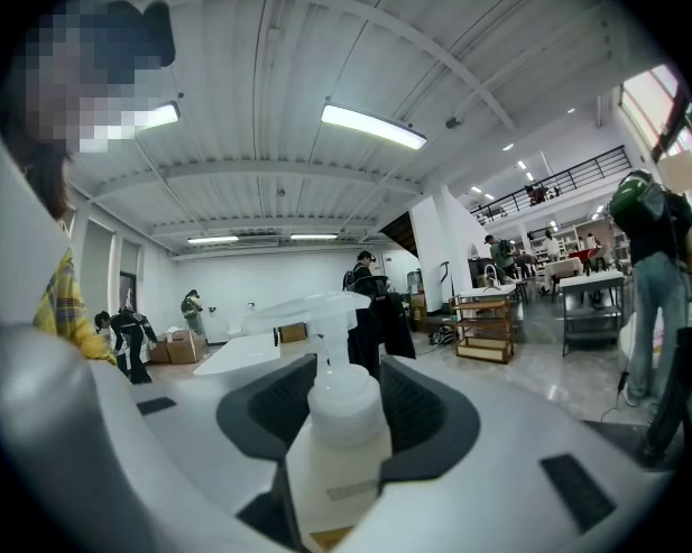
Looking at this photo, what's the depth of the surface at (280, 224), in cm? ~363.9 cm
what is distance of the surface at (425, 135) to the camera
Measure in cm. ~175.7 cm
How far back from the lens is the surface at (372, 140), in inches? ~73.6 in
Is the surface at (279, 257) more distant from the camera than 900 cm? no
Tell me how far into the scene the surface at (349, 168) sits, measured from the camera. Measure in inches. ~94.8 in
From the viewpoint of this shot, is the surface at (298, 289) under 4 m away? no
